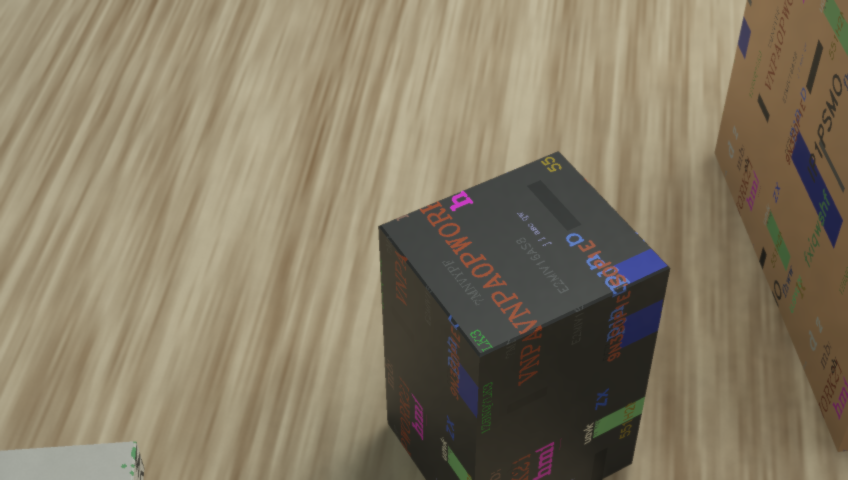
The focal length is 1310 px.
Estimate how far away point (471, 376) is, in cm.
42.5
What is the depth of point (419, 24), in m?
0.720
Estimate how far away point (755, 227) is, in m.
0.597
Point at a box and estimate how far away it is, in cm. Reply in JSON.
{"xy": [519, 329], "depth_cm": 41.8}
